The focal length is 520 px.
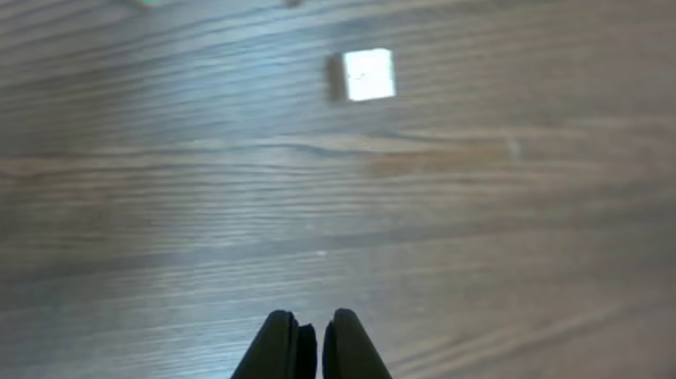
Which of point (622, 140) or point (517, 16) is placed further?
point (622, 140)

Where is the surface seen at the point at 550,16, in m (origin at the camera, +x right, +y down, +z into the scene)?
(0.162, -0.133, 0.399)

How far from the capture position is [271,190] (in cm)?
35.4

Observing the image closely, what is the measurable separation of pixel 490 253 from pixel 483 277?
0.77 inches

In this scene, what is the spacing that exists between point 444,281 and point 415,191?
0.076 metres

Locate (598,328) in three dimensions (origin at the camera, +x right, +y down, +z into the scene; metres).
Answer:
(0.222, 0.119, 0.468)

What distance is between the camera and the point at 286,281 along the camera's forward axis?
36.9 cm

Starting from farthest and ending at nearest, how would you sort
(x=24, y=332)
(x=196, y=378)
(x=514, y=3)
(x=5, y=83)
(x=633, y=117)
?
1. (x=633, y=117)
2. (x=514, y=3)
3. (x=196, y=378)
4. (x=24, y=332)
5. (x=5, y=83)

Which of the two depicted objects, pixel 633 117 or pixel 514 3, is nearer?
pixel 514 3

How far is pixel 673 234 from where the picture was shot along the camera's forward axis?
0.476m

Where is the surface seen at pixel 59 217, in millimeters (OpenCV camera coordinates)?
(-175, 18, 313)

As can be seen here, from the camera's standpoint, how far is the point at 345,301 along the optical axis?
387 millimetres

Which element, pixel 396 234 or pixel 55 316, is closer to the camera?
pixel 55 316

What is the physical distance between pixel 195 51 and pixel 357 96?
0.108 m

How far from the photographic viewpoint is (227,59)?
0.329m

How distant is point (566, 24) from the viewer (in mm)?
405

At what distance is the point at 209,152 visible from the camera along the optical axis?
13.21 inches

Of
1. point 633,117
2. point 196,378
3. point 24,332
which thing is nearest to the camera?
point 24,332

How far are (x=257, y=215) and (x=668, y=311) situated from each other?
386mm

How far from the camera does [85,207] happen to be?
31.7 centimetres

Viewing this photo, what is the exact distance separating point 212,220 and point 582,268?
0.309 m

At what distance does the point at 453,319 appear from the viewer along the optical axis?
0.420 m

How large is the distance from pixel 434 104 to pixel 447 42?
4.6cm
